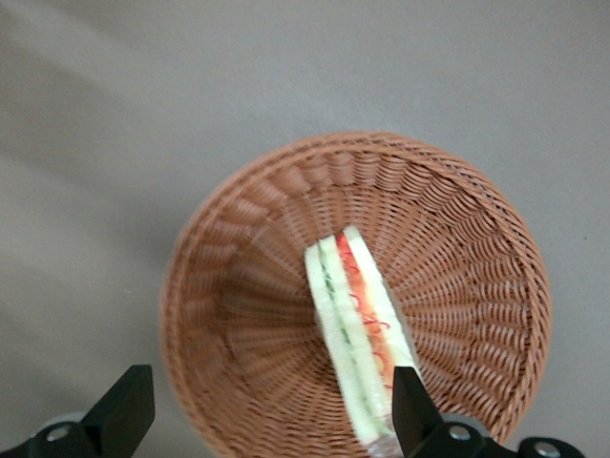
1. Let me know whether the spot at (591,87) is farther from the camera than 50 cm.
nope
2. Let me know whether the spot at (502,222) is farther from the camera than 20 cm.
yep
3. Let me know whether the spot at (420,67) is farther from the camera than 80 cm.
nope
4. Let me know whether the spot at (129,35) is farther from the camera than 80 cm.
nope
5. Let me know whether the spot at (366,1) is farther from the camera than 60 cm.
nope
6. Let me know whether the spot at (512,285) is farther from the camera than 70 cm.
nope
